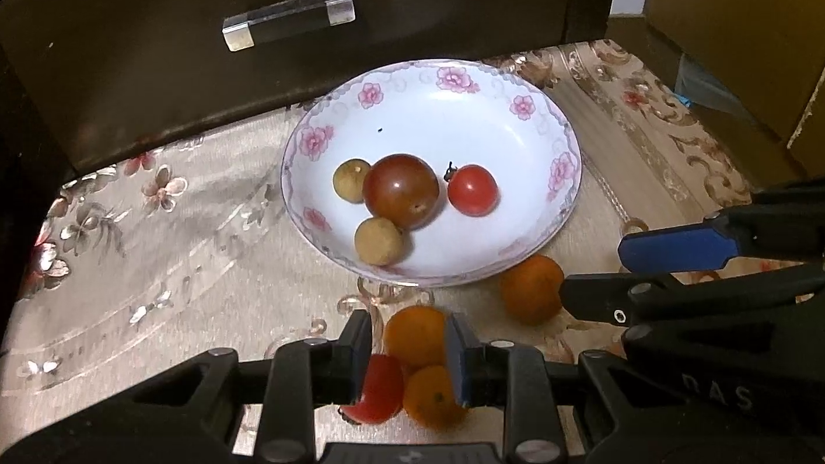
nearest pick (the orange fruit near column 530, row 285, the white floral plate) ... The orange fruit.
depth of the small red tomato near column 471, row 185 ... 242 mm.
grip width for the small red tomato near column 471, row 185 ... 29 mm.
the large dark tomato near column 400, row 185 depth value ... 231 mm.
the orange fruit near column 530, row 285 width across ... 34 mm.
dist the white floral plate near column 442, row 111 to the small red tomato near column 471, row 185 ... 90 mm.
